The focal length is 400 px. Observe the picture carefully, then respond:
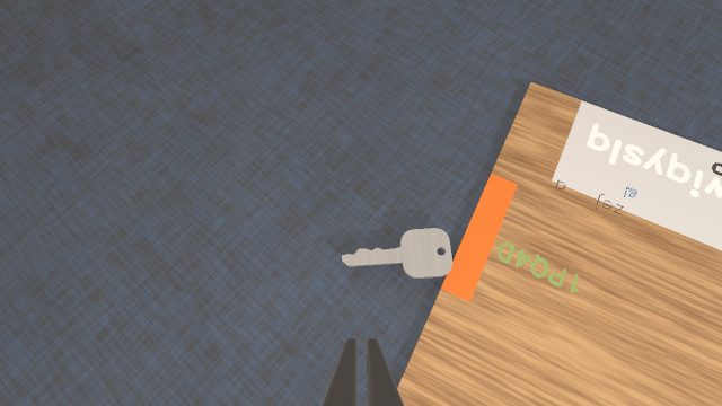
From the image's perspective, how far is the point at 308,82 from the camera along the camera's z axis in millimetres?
235

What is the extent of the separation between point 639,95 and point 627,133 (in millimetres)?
29

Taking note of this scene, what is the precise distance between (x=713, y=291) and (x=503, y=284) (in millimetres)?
95

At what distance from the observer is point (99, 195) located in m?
0.214

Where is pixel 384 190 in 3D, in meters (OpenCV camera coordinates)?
(0.012, -0.007, 0.209)

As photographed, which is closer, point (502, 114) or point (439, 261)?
point (439, 261)

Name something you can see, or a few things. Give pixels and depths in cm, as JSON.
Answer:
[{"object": "key", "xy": [411, 254], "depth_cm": 19.1}]

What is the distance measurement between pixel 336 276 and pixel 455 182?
0.257ft

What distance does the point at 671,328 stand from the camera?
0.178m

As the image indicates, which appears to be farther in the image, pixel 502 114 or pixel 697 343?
pixel 502 114

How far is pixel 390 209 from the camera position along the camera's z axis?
0.673ft

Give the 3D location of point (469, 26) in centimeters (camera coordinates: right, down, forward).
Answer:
(6.7, -10.8, 24.5)

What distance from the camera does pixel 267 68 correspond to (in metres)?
0.239

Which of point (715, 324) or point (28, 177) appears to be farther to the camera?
point (28, 177)

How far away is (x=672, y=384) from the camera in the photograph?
0.170m

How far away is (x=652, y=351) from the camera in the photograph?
0.175 m

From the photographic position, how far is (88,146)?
0.225 metres

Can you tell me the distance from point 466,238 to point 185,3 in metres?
0.230
